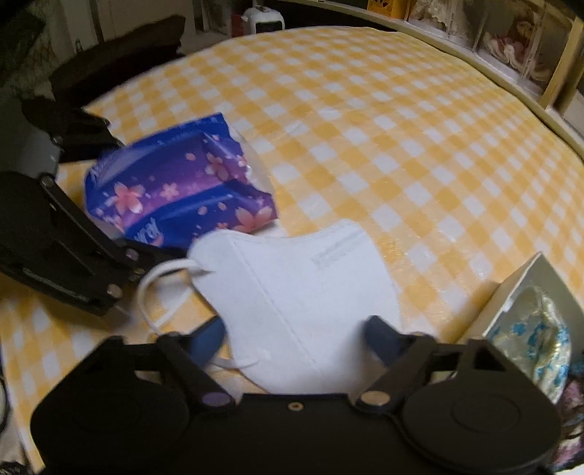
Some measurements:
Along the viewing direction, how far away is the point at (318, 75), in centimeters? 27.6 centimeters
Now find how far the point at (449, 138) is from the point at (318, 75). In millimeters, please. 169 millimeters
